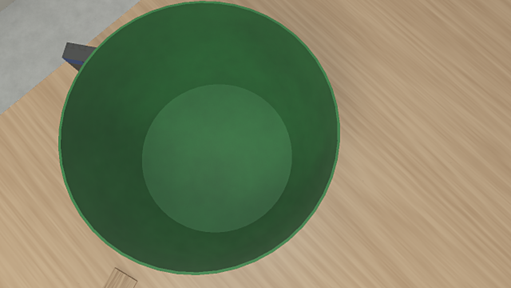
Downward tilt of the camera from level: 78°
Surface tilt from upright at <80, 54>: 90°
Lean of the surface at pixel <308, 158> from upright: 16°
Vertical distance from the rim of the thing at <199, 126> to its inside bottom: 12 centimetres
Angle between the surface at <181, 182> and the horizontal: 0°
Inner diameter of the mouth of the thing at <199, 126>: 22 centimetres
